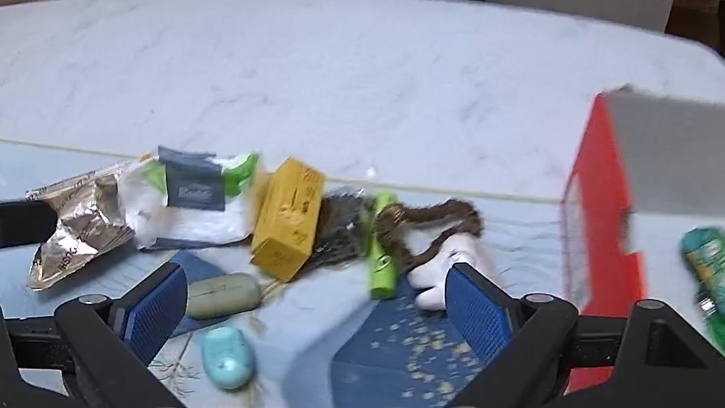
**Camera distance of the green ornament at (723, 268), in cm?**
25.4 cm from the camera.

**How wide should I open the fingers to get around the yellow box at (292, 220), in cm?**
Close to 4.2 cm.

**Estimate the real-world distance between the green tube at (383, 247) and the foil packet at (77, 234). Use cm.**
Roughly 22.4 cm.

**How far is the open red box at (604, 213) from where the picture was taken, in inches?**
Its depth is about 9.8 in.

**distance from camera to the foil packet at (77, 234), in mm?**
It's roughly 349 mm from the lens.

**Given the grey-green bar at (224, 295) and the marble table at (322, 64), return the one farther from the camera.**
I'd go with the marble table.

